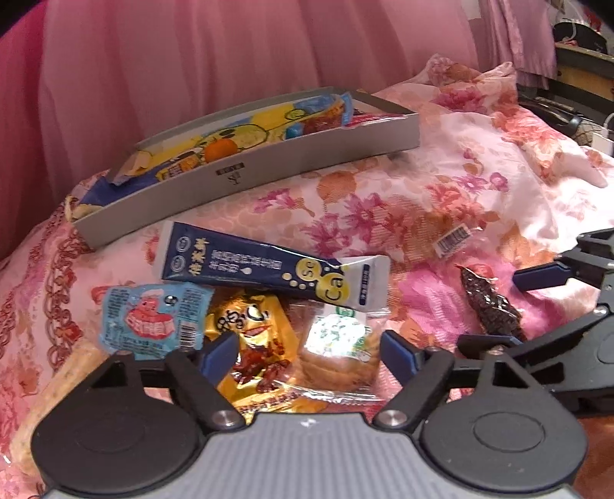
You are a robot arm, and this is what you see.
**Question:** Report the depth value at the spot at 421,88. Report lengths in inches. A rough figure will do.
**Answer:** 14in.

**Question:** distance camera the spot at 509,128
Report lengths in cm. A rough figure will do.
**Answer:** 32cm.

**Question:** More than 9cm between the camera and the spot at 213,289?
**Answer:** Yep.

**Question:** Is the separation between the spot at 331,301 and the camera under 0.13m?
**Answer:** Nope.

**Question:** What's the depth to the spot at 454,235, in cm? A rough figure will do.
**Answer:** 21cm.

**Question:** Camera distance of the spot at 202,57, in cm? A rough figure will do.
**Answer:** 40cm.

